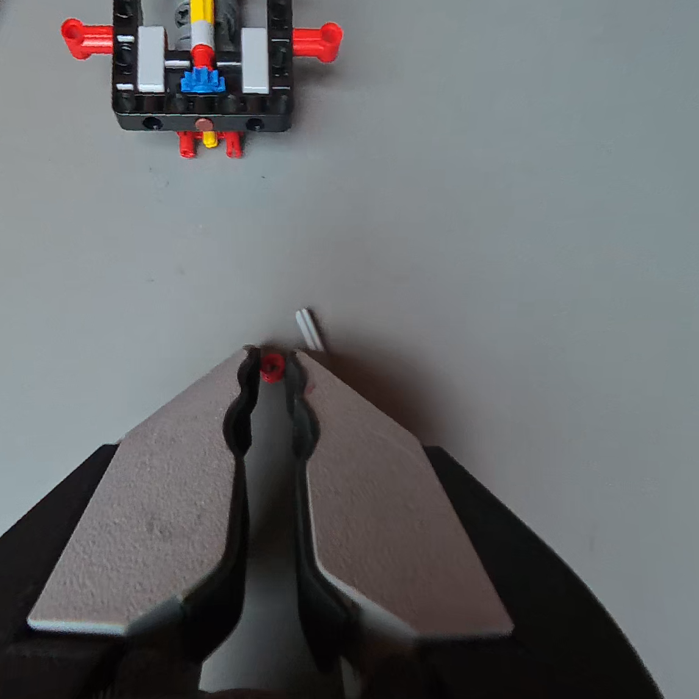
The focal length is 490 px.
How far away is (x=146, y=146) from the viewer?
17.4 centimetres

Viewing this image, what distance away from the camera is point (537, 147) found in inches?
7.89

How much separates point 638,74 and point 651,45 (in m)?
0.016

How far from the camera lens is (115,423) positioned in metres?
0.139

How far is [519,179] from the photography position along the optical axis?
7.65 inches

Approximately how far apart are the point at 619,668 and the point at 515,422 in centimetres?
10.3

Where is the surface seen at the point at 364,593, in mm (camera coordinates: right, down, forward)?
(1, 34, 66)

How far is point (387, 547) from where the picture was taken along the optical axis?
0.074m

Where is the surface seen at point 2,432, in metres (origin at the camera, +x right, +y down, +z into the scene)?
(-0.106, 0.025, 0.132)

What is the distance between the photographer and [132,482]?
0.079 meters

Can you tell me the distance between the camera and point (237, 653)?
0.124 meters

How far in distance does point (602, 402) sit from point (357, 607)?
13.1 centimetres

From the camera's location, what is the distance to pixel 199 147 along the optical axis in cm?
17.7

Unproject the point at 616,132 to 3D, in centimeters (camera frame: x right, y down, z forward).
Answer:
(9.4, -7.7, 20.8)

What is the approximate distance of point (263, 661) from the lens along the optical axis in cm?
12.5

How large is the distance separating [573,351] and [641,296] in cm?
3.2
